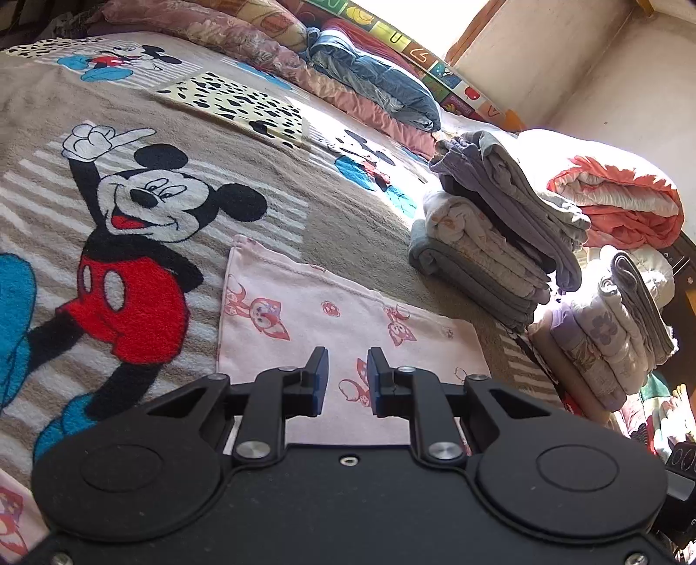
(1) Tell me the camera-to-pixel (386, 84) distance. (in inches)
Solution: 39.0
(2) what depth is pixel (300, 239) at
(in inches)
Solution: 12.4
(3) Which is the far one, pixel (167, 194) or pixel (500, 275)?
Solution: pixel (500, 275)
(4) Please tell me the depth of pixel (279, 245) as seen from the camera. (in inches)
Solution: 11.4
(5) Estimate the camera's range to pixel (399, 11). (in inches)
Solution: 44.5
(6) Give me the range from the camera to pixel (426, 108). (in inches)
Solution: 41.8
